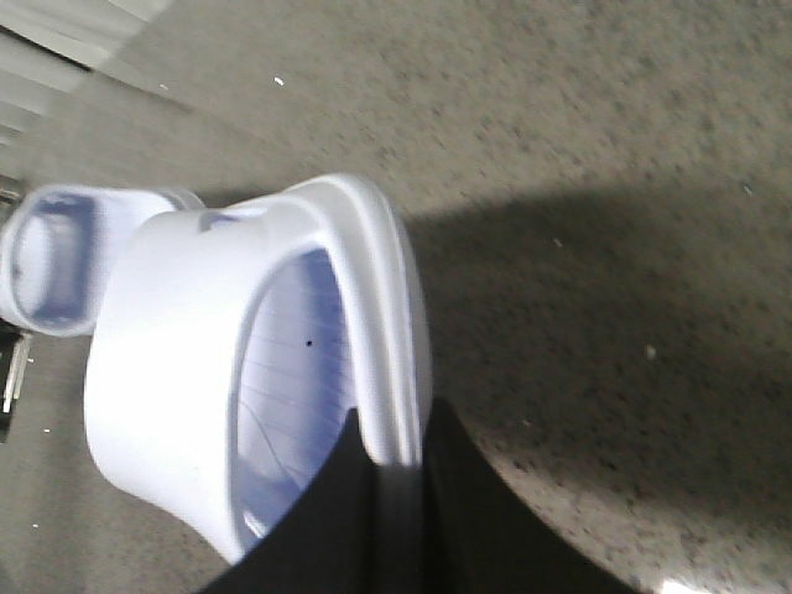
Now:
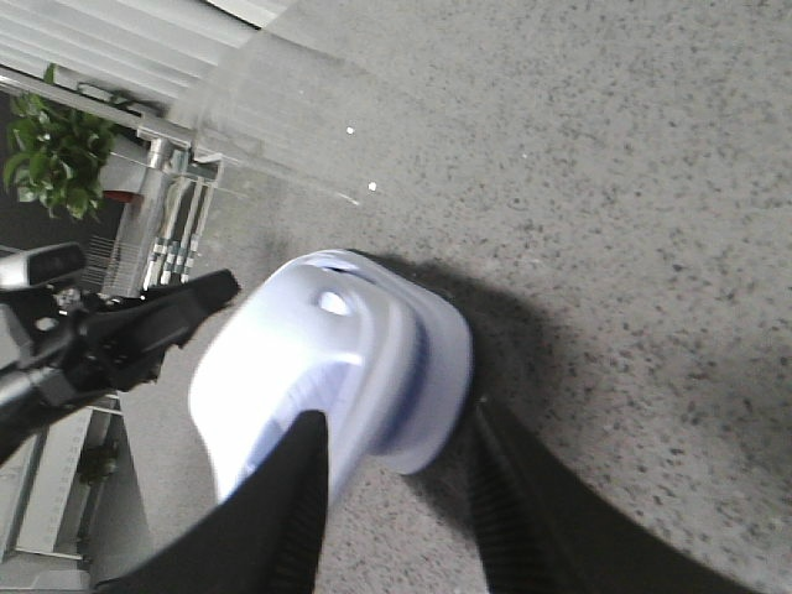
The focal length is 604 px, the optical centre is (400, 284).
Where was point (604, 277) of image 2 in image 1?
[446, 172]
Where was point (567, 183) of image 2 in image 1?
[412, 119]
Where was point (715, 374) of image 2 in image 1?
[525, 204]
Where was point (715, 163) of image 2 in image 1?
[509, 77]
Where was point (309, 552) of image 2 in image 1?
on the gripper
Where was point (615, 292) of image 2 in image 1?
[455, 179]
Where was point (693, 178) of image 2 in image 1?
[496, 90]
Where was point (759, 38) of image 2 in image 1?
out of view
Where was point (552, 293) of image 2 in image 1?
[410, 196]
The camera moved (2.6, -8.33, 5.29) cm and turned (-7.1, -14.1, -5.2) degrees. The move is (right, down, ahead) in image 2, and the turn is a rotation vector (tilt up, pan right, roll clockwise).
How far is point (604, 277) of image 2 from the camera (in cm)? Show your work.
Match in image 1: (446, 172)
Lens distortion: small
With the camera's turn undone = (446, 172) rotated by (7.1, 14.1, 5.2) degrees = (620, 96)
Disparity in y = 96 - 277 = -181 px
Pixels from centre = 96 - 284 = -188 px
Depth = (focal length * move down - pixels from centre * move ahead) / disparity = (604 * (-8.33) - (-188) * 5.29) / (-181) = (-5031.32 - (-994.52)) / (-181) = -4036.8 / (-181) = 22.3 cm
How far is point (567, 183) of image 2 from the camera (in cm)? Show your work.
Match in image 1: (412, 119)
Lens distortion: small
With the camera's turn undone = (412, 119) rotated by (7.1, 14.1, 5.2) degrees = (589, 36)
Disparity in y = 36 - 183 = -147 px
Pixels from centre = 36 - 284 = -248 px
Depth = (focal length * move down - pixels from centre * move ahead) / disparity = (604 * (-8.33) - (-248) * 5.29) / (-147) = (-5031.32 - (-1311.92)) / (-147) = -3719.4 / (-147) = 25.3 cm
